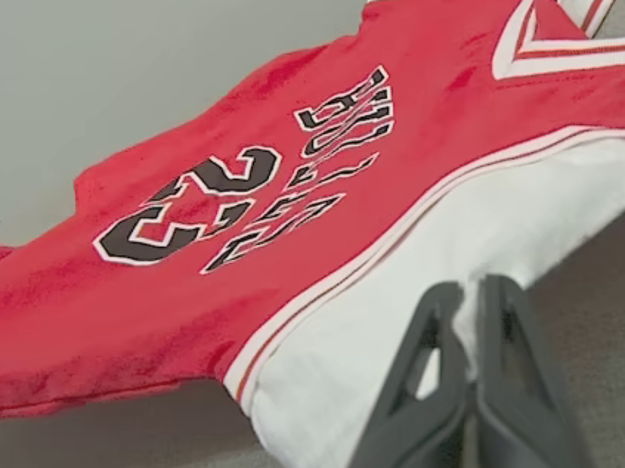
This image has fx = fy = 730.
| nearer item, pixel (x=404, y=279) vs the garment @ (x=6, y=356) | pixel (x=404, y=279) |
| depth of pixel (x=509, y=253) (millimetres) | 164 |
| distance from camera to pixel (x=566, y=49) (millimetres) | 256 |
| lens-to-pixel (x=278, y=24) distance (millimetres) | 891 |
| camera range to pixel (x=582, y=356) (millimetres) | 214 |
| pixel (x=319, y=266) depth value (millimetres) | 249 |
